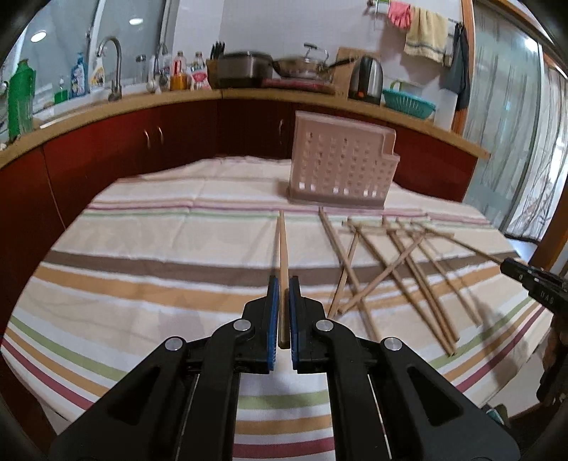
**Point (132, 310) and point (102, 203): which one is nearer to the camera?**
point (132, 310)

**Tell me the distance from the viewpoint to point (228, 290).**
20.8 cm

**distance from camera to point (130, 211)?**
30.0 cm

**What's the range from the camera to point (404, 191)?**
46.1 cm

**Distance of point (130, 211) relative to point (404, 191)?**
57.2 cm

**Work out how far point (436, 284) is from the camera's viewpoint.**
23.4 cm

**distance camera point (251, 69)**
87.0 cm

